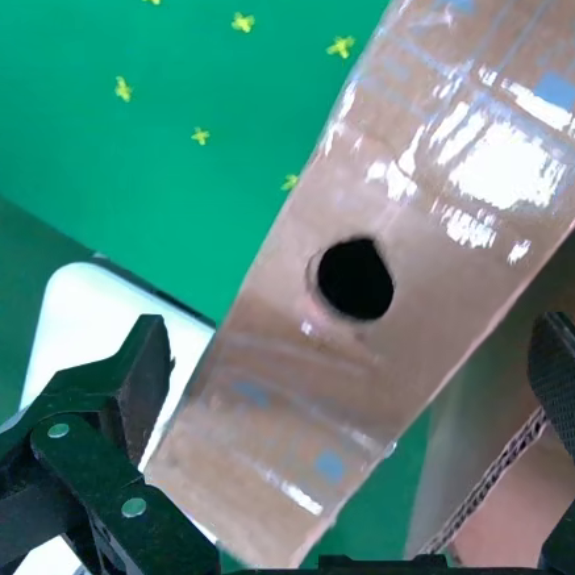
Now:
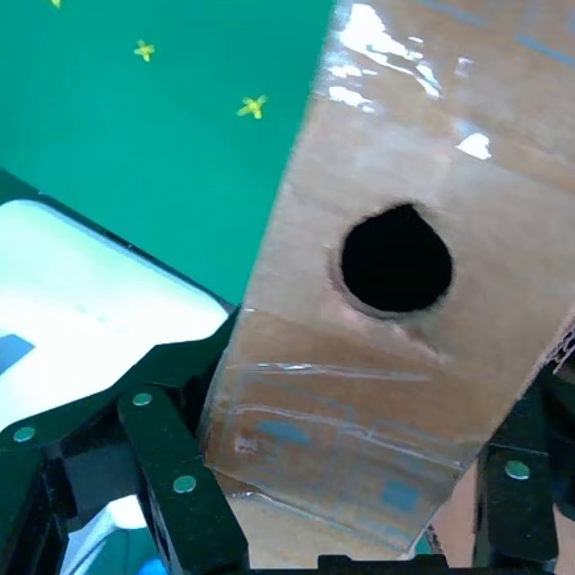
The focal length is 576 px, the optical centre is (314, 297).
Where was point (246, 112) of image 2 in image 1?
[288, 186]
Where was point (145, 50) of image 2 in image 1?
[201, 135]
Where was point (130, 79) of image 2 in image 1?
[186, 160]
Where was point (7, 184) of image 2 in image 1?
[70, 251]
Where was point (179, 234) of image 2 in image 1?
[226, 294]
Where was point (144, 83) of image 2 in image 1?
[197, 163]
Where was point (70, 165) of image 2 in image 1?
[131, 233]
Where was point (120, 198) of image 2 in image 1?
[174, 261]
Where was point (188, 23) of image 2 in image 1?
[239, 112]
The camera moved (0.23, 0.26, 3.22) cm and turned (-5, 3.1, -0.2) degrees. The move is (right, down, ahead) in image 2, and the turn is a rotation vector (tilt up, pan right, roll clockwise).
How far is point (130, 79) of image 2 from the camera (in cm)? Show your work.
Match in image 1: (186, 160)
Lens distortion: small
With the camera's turn undone = (186, 160) rotated by (5, -3.1, 0.2) degrees = (150, 103)
Disparity in y = 103 − 79 = 24 px
Pixels from centre = 103 − 297 = -194 px
Depth = (focal length × move down − pixels from centre × move ahead) / disparity = (576 × 0.26 − (-194) × 3.22) / 24 = (149.76 − (-624.68)) / 24 = 774.44 / 24 = 32.3 cm
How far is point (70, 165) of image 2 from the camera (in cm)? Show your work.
Match in image 1: (131, 233)
Lens distortion: small
With the camera's turn undone = (131, 233) rotated by (5, -3.1, 0.2) degrees = (94, 179)
Disparity in x = 94 − 70 = 24 px
Pixels from centre = 94 − 314 = -220 px
Depth = (focal length × move right − pixels from centre × move ahead) / disparity = (576 × 0.23 − (-220) × 3.22) / 24 = (132.48 − (-708.4)) / 24 = 840.88 / 24 = 35.0 cm
